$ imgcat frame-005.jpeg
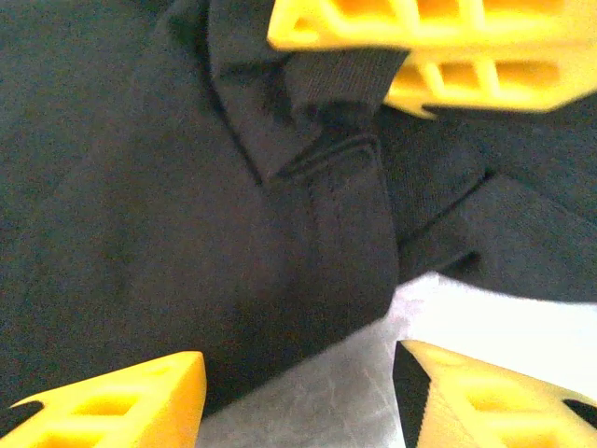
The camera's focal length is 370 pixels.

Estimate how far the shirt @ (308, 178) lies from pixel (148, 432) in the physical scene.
8.3 centimetres
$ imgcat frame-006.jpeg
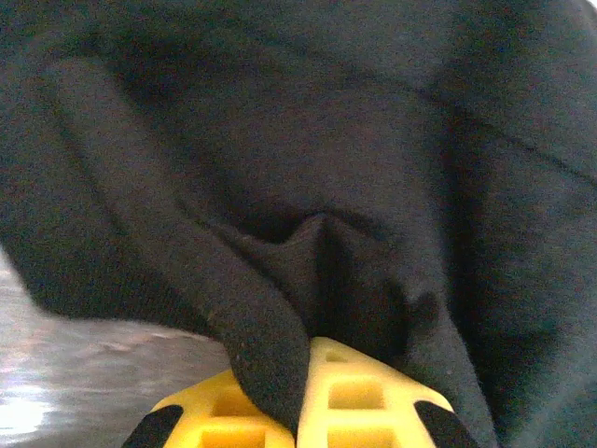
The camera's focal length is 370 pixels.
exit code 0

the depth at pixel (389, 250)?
9.4 centimetres
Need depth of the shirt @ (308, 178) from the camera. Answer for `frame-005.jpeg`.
12.0 centimetres
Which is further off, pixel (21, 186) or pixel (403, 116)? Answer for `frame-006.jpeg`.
Pixel (403, 116)
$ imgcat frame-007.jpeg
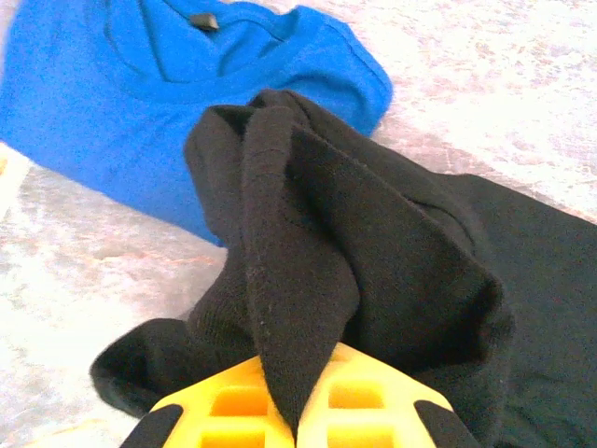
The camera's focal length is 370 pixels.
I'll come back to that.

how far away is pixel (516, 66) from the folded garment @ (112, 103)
29.3 centimetres
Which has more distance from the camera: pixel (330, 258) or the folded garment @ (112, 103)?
The folded garment @ (112, 103)
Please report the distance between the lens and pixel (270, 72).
24.6 centimetres
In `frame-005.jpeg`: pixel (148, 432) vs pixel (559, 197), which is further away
Pixel (559, 197)
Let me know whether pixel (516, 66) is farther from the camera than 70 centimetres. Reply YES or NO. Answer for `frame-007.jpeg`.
NO
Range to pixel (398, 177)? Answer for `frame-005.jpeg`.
12.0 centimetres
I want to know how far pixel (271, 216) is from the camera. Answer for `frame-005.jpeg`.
12.2 centimetres
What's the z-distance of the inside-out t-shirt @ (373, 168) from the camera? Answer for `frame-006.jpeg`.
9.7 centimetres
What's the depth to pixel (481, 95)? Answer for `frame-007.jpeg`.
27.0 centimetres
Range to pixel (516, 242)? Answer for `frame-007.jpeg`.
23.3 centimetres
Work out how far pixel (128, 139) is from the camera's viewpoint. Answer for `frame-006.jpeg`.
8.5 centimetres
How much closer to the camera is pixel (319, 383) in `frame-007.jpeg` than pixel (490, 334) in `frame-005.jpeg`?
5.2 centimetres
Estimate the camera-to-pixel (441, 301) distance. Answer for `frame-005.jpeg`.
12.0 centimetres
